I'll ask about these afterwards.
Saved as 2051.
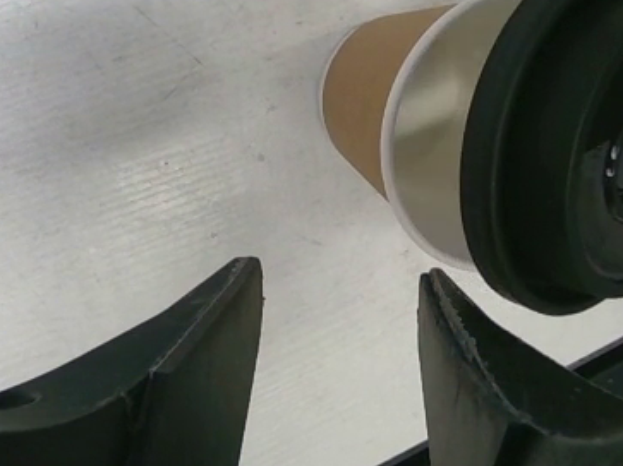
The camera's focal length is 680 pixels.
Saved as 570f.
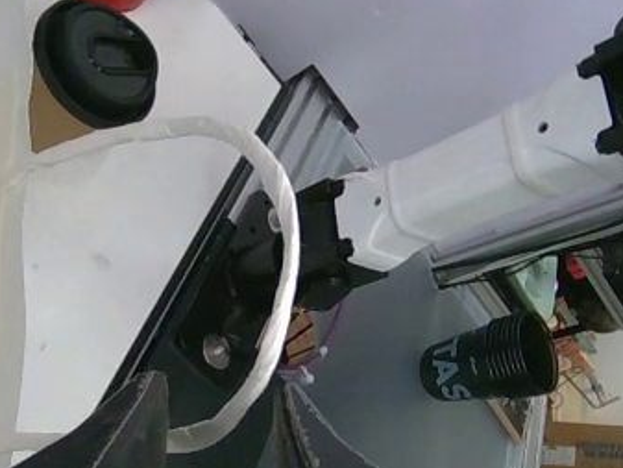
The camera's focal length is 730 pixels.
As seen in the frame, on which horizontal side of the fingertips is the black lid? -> Left
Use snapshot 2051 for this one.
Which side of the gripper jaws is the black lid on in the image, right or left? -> Right
